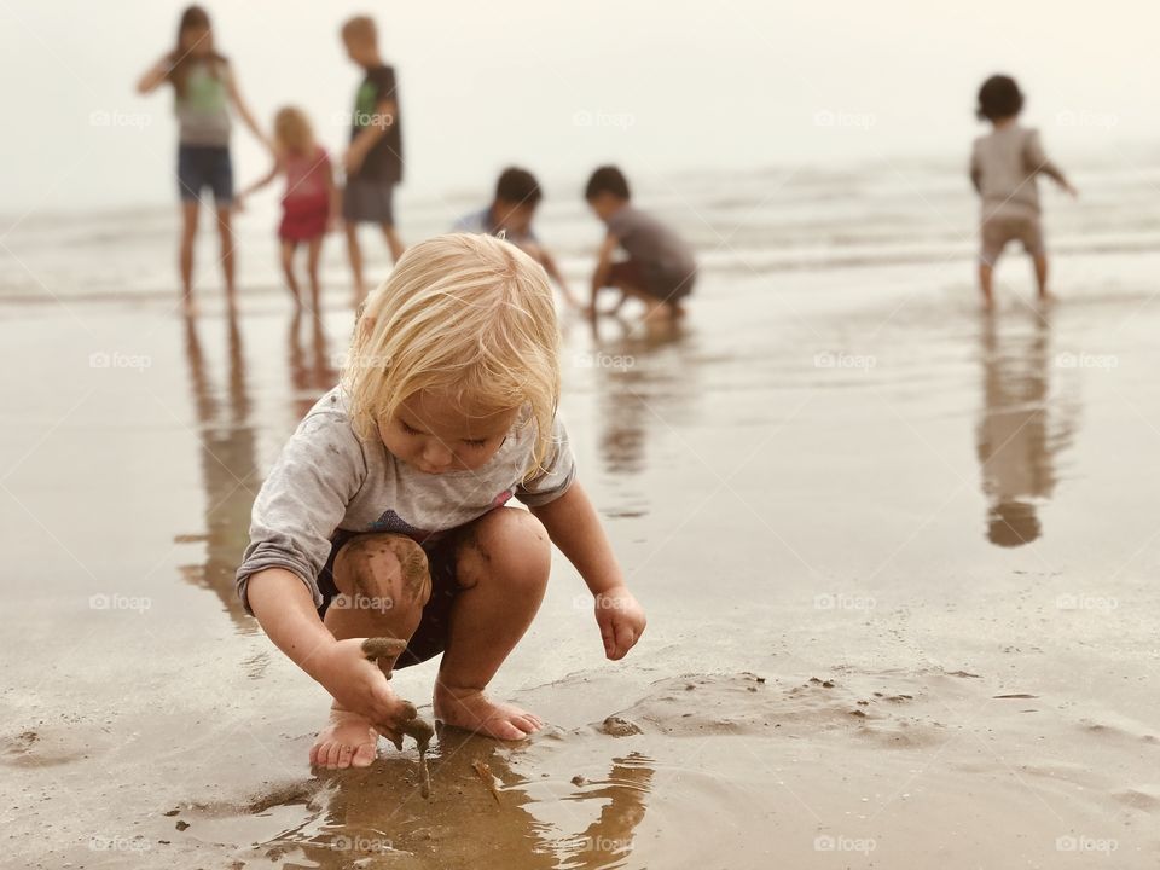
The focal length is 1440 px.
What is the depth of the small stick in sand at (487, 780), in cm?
242.4
